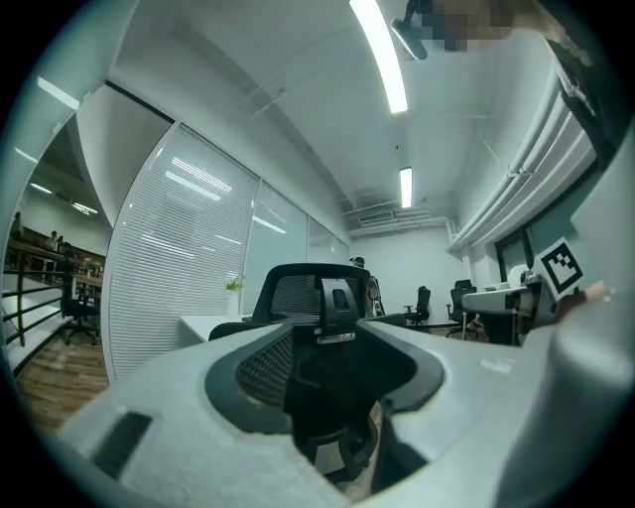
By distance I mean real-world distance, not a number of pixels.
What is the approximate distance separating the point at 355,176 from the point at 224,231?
2.62 meters

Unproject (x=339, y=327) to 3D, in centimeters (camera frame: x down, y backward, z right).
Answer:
(13.7, -25.2, 3.5)

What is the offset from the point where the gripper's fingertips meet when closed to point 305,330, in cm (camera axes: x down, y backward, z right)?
(9.7, -15.6, -3.7)

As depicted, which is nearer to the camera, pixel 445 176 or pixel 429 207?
pixel 445 176

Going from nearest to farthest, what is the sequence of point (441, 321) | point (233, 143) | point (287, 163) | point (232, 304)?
point (232, 304), point (233, 143), point (287, 163), point (441, 321)

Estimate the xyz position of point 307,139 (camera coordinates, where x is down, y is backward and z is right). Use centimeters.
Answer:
(-179.9, -204.7, -21.1)

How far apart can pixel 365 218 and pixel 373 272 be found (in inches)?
56.34

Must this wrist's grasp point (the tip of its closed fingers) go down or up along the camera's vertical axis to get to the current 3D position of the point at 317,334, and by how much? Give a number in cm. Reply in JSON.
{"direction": "down", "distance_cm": 10.1}

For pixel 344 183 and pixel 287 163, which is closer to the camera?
pixel 287 163

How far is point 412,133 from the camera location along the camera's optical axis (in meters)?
1.66

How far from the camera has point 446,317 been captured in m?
2.78

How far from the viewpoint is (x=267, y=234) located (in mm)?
1712

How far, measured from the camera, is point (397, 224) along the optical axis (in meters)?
3.47

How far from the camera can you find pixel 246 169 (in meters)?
1.48

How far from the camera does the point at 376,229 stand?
3.76m

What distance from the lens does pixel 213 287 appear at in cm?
112.4

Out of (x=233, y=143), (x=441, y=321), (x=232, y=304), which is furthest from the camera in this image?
(x=441, y=321)

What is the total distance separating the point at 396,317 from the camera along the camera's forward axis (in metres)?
0.36

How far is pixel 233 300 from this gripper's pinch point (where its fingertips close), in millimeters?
1251

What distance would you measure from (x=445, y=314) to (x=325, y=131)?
14.787ft

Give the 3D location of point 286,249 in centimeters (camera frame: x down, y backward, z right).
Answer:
(-3.7, -198.0, -45.9)

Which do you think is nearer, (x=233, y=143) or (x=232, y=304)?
(x=232, y=304)

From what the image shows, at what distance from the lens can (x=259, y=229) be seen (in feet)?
5.30

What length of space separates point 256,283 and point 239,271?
0.23 meters

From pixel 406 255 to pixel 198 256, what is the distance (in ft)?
13.40

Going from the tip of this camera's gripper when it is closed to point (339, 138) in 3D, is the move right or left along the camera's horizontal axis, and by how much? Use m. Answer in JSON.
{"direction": "right", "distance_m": 0.299}

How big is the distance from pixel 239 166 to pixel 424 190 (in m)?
3.47
